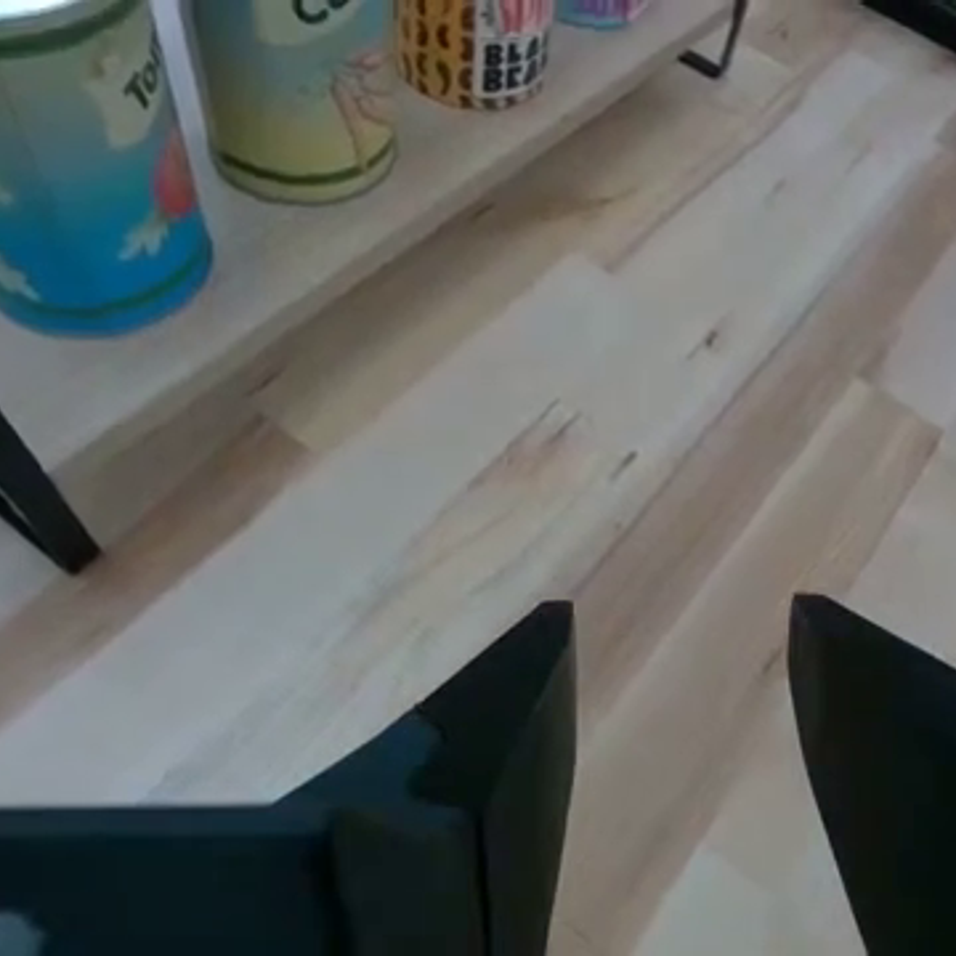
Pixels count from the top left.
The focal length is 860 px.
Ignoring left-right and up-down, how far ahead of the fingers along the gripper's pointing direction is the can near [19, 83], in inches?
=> 4.6
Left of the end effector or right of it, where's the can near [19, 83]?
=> left
